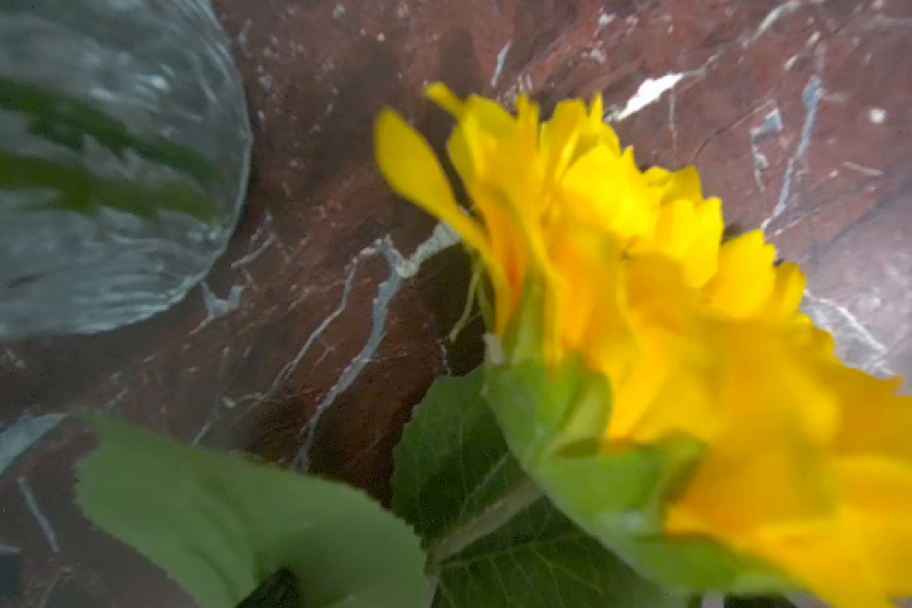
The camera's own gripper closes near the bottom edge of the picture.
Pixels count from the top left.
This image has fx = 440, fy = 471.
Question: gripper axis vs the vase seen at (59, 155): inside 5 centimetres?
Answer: Nope.

